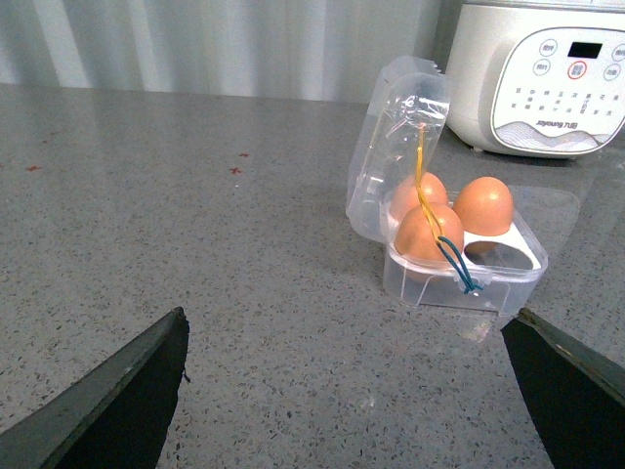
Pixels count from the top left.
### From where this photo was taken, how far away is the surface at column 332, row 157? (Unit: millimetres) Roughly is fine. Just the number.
469

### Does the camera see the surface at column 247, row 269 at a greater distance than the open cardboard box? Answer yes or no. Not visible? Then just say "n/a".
n/a

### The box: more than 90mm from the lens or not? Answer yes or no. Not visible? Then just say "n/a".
yes

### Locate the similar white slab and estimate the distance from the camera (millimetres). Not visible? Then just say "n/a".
n/a

